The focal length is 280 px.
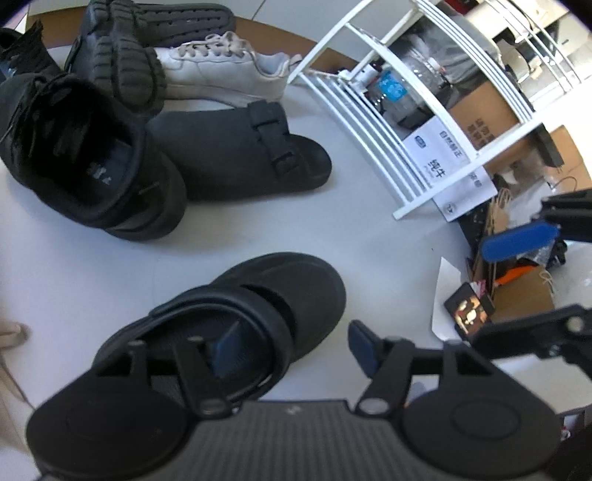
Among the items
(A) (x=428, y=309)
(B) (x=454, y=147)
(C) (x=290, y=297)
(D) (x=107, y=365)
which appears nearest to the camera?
(D) (x=107, y=365)

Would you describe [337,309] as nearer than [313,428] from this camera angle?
No

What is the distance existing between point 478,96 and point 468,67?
0.401 feet

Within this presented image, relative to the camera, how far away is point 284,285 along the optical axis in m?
0.23

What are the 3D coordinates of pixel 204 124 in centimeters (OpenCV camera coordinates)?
(-10.0, -15.4, 26.8)

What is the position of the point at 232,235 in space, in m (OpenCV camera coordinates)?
(-0.072, -0.031, 0.318)

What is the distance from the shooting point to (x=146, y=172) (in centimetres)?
16.2

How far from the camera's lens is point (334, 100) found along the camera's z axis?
2.140ft

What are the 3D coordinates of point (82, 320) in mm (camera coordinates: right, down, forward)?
(-192, 54, 191)

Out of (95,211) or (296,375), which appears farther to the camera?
(296,375)

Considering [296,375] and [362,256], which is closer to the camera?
[296,375]

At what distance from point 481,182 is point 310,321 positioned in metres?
0.71

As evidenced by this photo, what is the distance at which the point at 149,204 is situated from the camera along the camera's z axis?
0.18 meters

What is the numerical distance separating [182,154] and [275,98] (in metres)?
0.26

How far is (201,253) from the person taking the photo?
287 mm

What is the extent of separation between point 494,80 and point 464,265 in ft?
1.81

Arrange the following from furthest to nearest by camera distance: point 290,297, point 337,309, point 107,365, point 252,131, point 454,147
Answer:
point 454,147 > point 252,131 > point 337,309 > point 290,297 > point 107,365

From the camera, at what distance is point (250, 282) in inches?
8.81

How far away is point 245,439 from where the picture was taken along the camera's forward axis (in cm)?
4.7

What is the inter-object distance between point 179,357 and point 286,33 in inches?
29.32

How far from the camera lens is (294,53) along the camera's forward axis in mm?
597

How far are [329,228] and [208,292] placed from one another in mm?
279

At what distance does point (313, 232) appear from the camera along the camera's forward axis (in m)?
0.40
